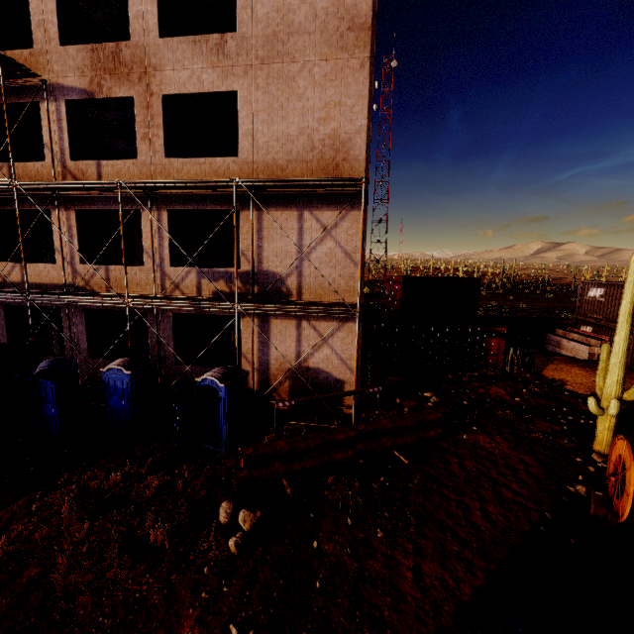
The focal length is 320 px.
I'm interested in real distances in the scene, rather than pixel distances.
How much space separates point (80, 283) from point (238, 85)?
9.97 meters

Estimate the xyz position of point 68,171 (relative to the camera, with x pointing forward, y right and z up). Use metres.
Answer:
(12.50, -9.79, 5.72)

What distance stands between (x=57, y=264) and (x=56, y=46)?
808 centimetres

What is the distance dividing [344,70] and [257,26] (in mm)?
3365

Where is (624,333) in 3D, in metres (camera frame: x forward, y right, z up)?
(9.49, 9.21, -0.49)

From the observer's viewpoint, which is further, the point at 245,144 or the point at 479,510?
the point at 245,144

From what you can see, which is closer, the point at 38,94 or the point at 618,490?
the point at 618,490

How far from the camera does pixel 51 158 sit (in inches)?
493

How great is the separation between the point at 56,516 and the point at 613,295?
2733cm

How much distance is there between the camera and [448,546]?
6629 millimetres

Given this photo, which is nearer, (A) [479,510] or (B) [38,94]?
(A) [479,510]

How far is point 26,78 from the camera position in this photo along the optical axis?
1216cm

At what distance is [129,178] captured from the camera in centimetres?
1219

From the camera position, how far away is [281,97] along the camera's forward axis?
1095cm

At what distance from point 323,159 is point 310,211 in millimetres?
1781

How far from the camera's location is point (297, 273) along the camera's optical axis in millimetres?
11812

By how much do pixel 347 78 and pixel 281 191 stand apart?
13.9 ft

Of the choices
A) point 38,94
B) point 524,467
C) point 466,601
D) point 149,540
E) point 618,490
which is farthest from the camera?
point 38,94

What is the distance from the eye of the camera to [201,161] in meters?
11.7

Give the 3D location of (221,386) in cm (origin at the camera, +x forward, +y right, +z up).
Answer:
(935, -282, -206)

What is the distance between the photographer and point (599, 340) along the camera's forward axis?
19.4 meters

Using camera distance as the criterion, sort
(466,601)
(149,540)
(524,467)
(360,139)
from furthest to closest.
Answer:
(360,139)
(524,467)
(149,540)
(466,601)

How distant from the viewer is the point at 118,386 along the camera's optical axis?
1036 centimetres
